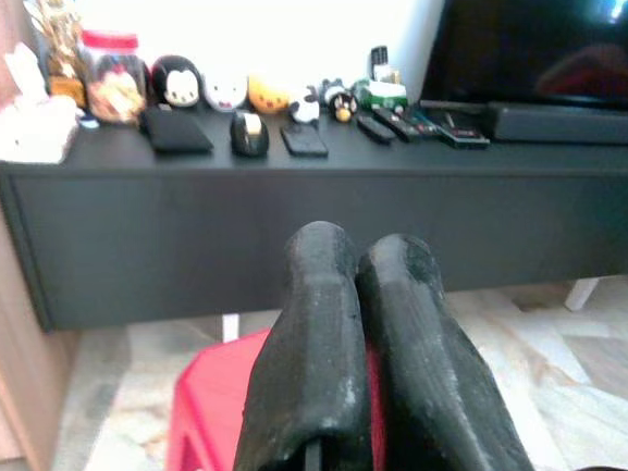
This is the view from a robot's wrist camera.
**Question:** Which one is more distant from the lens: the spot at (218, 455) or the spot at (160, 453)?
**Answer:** The spot at (160, 453) is further.

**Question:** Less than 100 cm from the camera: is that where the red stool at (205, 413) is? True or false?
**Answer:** true

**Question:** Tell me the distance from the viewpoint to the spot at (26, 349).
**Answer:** Estimated at 75.9 cm.

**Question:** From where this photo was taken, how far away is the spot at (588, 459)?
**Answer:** Its depth is about 100.4 cm.

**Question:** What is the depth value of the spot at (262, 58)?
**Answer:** Close to 106.8 cm.

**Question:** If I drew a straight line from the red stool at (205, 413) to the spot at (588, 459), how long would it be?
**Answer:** About 96.2 cm apart.

